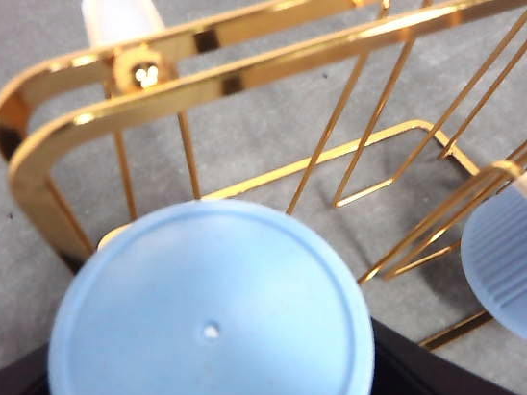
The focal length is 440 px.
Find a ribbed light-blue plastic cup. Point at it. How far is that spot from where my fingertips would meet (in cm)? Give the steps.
Where the fingertips would meet: at (226, 319), depth ≈ 13.3 cm
Ribbed light-blue plastic cup: at (212, 340), depth ≈ 7.7 cm
Ahead = object depth - fingertip depth = 7.7 - 13.3 = -5.6 cm
Right of the fingertips ≈ -0.2 cm
Down from the fingertips ≈ -0.8 cm
Straight-line distance = √(ahead² + right² + down²) = √((-5.6)² + (-0.2)² + (-0.8)²) = 5.7 cm
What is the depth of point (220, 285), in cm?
8.3
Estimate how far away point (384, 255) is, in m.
0.251
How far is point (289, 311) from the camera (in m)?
0.080
